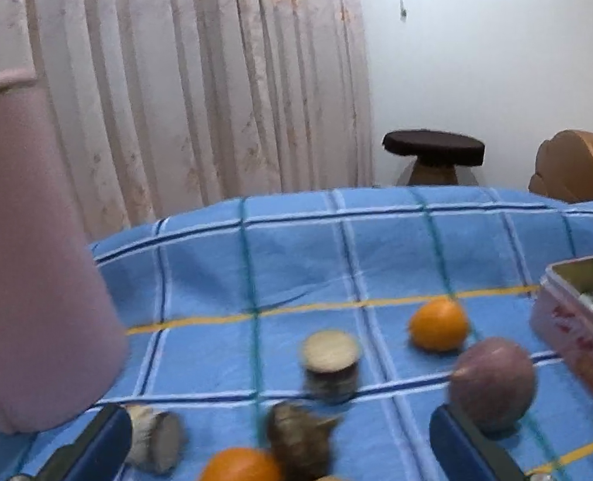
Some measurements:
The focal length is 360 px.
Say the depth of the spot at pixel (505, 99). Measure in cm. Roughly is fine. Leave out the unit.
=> 197
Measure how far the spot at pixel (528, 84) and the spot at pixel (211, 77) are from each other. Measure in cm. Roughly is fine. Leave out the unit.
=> 200
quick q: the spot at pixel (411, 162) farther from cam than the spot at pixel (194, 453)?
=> yep
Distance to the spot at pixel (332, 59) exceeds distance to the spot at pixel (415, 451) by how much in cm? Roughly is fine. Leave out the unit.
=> 169
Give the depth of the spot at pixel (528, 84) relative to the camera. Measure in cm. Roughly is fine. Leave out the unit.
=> 185
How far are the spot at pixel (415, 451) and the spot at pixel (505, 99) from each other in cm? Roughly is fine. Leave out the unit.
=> 251
